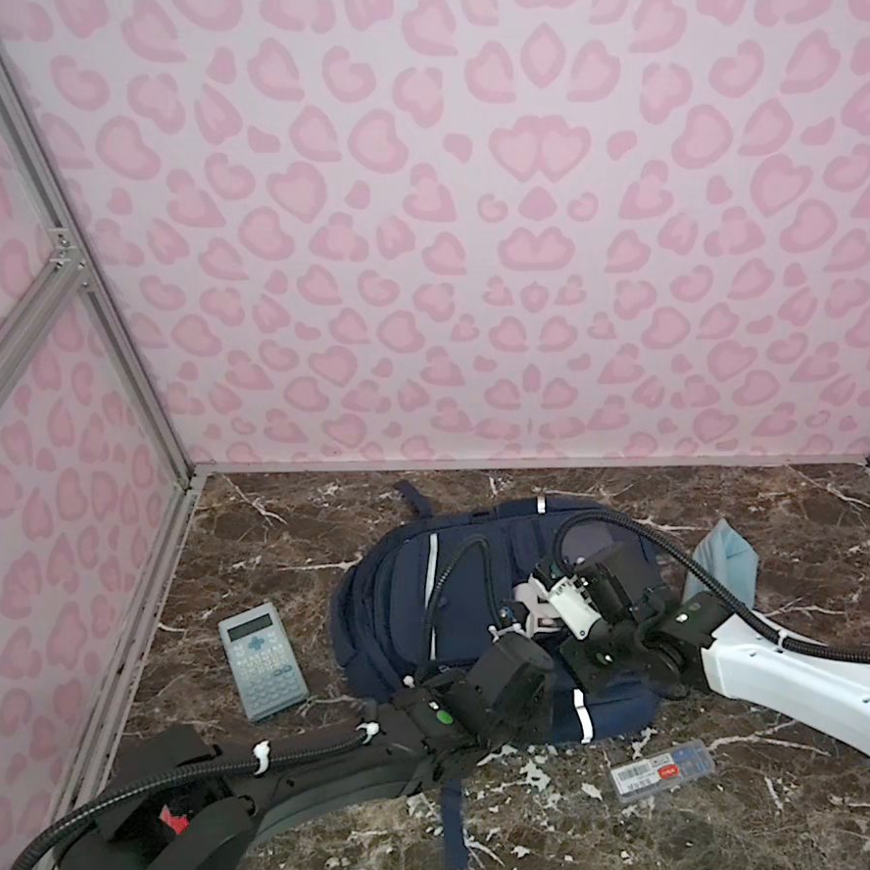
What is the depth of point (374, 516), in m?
1.164
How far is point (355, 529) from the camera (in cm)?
115.5
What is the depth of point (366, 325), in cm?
106.8
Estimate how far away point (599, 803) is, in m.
0.874
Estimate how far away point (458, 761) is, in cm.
62.0
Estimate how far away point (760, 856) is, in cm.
83.6
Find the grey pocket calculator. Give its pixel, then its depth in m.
(268, 677), 0.970 m
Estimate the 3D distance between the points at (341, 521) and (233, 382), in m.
0.272
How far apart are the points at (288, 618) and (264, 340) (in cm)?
41.0
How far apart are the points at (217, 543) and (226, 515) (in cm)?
5.9
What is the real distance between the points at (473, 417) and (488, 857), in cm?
66.6
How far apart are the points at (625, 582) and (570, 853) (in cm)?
36.0
